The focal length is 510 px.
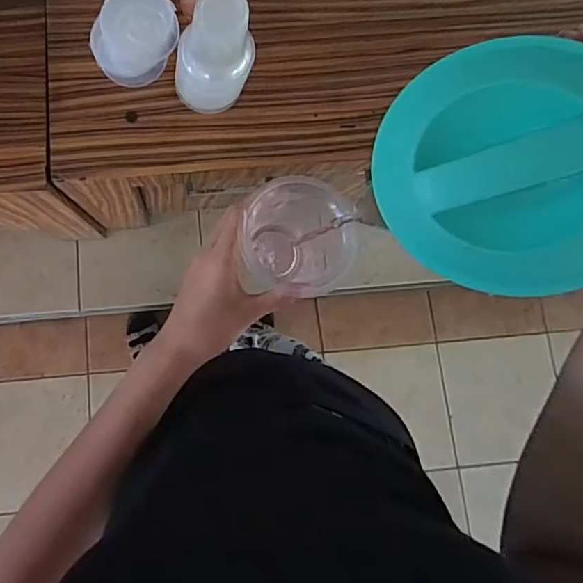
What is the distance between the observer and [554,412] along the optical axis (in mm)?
361

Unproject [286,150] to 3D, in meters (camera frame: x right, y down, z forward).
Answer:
(-0.010, -0.194, 0.680)

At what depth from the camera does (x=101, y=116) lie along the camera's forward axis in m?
0.612

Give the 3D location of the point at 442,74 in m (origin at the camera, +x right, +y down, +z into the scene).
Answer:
(0.073, -0.109, 0.256)

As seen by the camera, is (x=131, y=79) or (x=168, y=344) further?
(x=131, y=79)

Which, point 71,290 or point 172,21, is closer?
point 172,21

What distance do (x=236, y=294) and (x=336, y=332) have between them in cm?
101.4

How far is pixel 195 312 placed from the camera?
0.373 metres

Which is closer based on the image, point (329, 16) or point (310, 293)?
point (310, 293)

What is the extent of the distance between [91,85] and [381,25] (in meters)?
0.425

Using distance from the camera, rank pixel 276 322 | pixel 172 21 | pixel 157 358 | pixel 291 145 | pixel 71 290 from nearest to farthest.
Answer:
1. pixel 157 358
2. pixel 172 21
3. pixel 291 145
4. pixel 71 290
5. pixel 276 322

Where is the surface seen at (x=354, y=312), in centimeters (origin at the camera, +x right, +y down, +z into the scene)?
(14.1, 3.3, 140.0)

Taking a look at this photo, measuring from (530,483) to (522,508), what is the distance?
1.9 cm

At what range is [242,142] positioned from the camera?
663 mm

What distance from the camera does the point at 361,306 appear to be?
1409mm

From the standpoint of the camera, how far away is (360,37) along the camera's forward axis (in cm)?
70.8

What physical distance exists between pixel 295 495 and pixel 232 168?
0.440 meters

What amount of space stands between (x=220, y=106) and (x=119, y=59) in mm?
144

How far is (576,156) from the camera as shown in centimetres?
24.4

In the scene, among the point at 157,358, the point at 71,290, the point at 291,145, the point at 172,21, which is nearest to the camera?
the point at 157,358

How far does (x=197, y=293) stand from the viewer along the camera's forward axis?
374mm

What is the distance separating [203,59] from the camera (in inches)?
19.99

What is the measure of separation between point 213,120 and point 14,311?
77.3cm
